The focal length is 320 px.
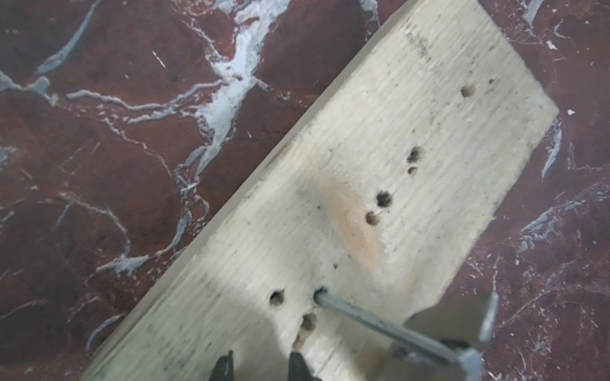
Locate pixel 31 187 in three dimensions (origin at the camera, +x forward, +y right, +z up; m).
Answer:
(0.110, -0.107, 0.001)

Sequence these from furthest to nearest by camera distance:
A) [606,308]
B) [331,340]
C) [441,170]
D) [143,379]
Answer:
[606,308] → [441,170] → [331,340] → [143,379]

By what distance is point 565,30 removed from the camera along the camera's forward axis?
0.225 m

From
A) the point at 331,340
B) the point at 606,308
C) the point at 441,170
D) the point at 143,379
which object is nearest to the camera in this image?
the point at 143,379

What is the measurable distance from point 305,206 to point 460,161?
6.7cm

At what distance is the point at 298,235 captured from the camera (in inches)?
4.23

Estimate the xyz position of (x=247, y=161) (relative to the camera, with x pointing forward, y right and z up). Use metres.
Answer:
(0.143, -0.027, 0.013)

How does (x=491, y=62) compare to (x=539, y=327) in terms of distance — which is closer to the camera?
(x=491, y=62)

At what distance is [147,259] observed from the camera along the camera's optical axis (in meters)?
0.125

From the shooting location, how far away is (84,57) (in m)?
0.119

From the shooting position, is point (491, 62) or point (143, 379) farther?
point (491, 62)

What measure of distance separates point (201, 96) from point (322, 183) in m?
0.068

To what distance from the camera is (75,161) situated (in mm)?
116

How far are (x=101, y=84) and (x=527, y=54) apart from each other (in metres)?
0.238

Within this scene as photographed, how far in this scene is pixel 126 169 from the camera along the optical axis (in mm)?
123

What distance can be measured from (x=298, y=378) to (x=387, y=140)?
0.263 ft

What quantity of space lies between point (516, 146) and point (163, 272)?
0.509 ft

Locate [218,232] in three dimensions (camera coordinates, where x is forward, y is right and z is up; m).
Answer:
(0.098, -0.028, -0.013)

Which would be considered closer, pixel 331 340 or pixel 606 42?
pixel 331 340

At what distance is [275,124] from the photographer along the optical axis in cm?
14.9

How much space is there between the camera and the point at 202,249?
0.315 feet

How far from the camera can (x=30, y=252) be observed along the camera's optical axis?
0.356ft

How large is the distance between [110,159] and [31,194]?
0.103 feet
